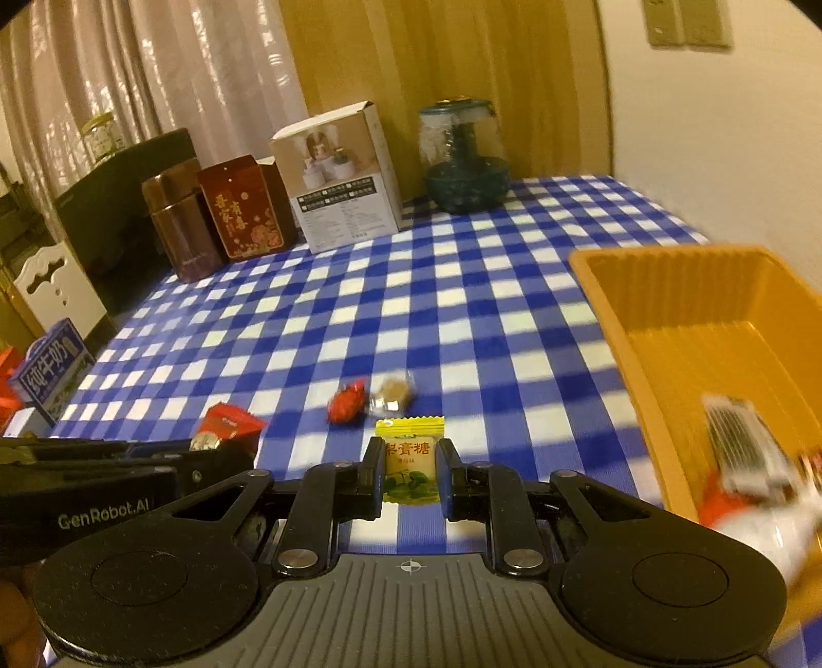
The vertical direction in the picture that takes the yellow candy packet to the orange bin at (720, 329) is up.
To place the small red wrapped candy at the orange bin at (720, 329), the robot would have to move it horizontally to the right in the image.
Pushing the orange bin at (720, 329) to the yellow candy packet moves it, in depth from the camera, closer
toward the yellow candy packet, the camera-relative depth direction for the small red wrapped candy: closer
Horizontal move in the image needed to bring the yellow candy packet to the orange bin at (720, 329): right.
